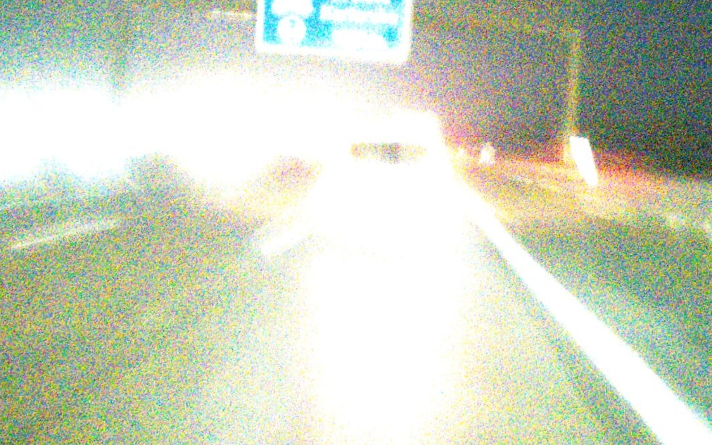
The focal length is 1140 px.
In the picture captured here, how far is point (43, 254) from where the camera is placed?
51.9 ft

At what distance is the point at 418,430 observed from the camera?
22.0 feet

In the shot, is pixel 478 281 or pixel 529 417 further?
pixel 478 281

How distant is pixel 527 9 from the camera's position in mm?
45757

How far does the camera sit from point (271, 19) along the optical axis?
45.8 meters

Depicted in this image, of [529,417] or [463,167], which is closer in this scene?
[529,417]

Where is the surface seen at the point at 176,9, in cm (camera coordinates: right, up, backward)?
(-724, 822, -4622)

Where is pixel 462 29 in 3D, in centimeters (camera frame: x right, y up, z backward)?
(431, 748, -4566)

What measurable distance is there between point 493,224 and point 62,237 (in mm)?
9118

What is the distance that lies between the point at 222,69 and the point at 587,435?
4072cm

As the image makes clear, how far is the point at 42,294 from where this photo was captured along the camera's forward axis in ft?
39.1

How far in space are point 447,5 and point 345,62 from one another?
187 inches

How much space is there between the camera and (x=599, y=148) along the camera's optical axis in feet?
108

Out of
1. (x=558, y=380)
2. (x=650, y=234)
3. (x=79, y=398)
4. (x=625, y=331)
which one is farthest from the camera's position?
(x=650, y=234)

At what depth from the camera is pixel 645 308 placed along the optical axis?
11.1 m

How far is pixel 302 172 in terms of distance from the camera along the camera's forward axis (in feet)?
47.4

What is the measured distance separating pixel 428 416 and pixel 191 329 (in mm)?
3591

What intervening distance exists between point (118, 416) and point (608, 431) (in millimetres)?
2751

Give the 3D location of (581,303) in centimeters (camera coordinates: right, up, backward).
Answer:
(231, -79, -1158)

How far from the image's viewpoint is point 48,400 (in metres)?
7.11

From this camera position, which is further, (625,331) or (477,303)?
(477,303)

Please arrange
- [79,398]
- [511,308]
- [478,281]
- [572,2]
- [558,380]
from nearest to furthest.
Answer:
[79,398], [558,380], [511,308], [478,281], [572,2]

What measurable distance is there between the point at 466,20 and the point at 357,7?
444 cm
